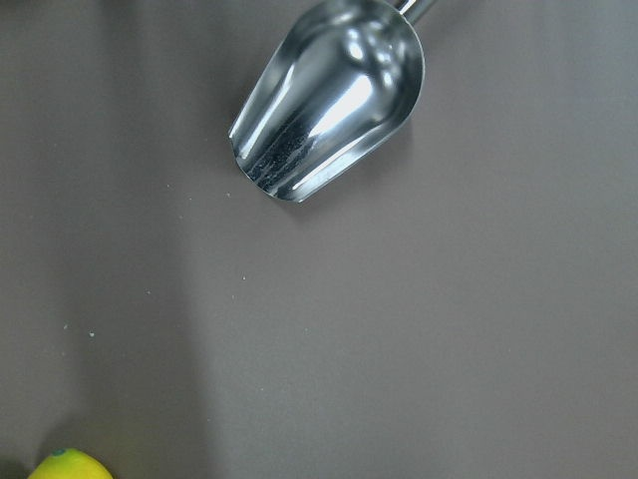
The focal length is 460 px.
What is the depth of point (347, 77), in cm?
31.9
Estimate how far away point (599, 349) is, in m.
0.374
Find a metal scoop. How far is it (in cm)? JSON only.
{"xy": [337, 87], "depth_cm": 31.9}
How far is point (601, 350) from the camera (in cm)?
37.5
